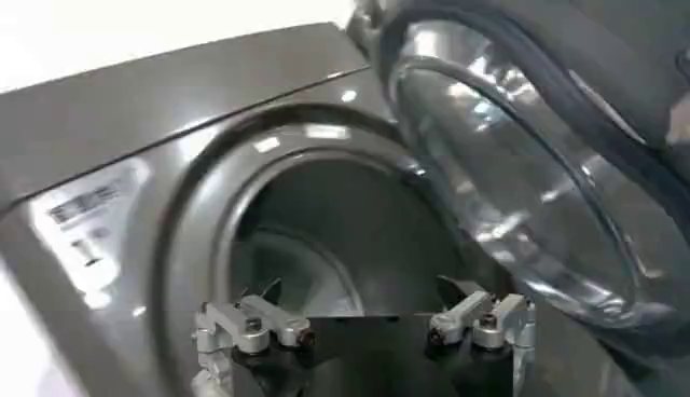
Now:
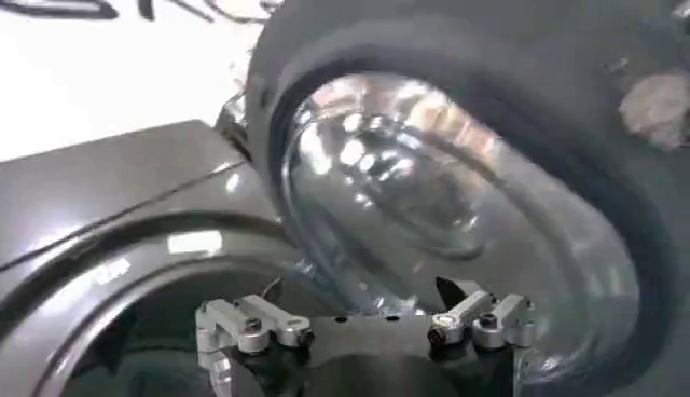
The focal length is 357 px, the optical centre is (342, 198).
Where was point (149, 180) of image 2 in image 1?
[291, 73]
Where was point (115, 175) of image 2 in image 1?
[265, 66]
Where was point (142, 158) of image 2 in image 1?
[285, 53]
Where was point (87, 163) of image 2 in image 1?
[245, 53]
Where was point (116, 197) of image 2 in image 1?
[267, 85]
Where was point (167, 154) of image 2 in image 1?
[304, 52]
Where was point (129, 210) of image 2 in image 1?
[274, 98]
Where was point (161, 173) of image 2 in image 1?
[300, 68]
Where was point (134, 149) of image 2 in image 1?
[278, 45]
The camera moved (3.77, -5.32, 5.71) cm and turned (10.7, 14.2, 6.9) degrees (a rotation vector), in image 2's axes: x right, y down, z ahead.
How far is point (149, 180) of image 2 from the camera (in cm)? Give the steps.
Match in image 1: (291, 73)
Lens distortion: small
Corrected for the turn = (291, 73) rotated by (-10.7, -14.2, -6.9) degrees = (189, 150)
Shift in x = 189 - 149 = 40 px
Pixels from centre = 189 - 342 = -153 px
Depth = (focal length * move right - pixels from centre * move ahead) / shift = (357 * 3.77 - (-153) * 5.71) / 40 = (1345.89 - (-873.63)) / 40 = 2219.52 / 40 = 55.5 cm
